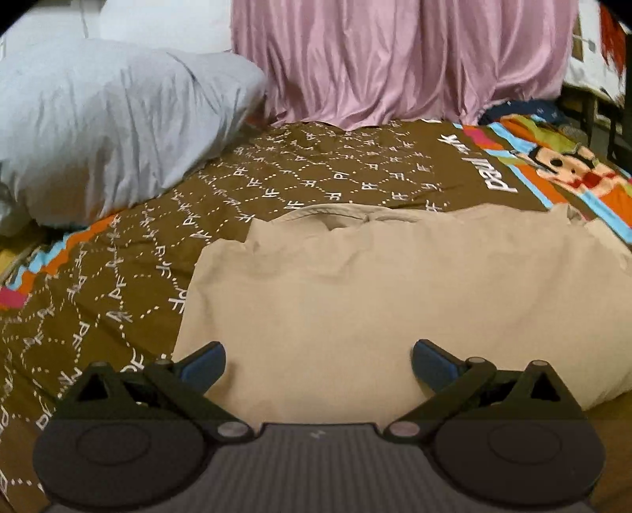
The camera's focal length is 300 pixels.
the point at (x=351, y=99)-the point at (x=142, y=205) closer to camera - the point at (x=142, y=205)
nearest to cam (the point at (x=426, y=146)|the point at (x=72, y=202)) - the point at (x=72, y=202)
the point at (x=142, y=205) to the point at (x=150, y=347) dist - 0.430 m
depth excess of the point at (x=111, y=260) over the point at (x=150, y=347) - 0.136 m
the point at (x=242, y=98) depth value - 0.683 m
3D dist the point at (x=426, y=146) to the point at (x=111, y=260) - 0.740 m
